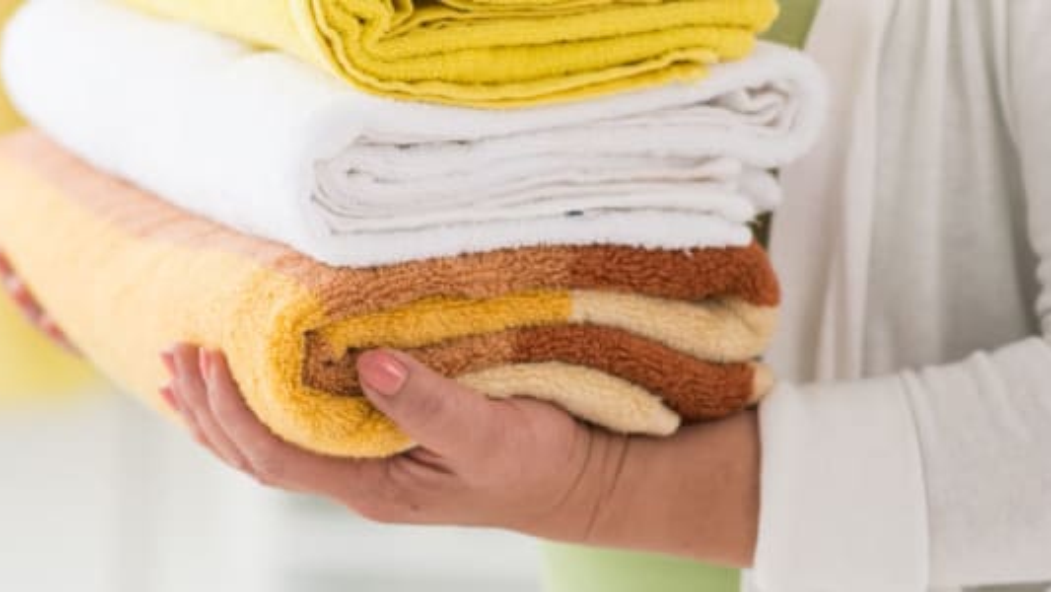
Question: Depth of the folded towel seen at (367, 304) from the viewer? No need to be exact.
Answer: 1076 mm

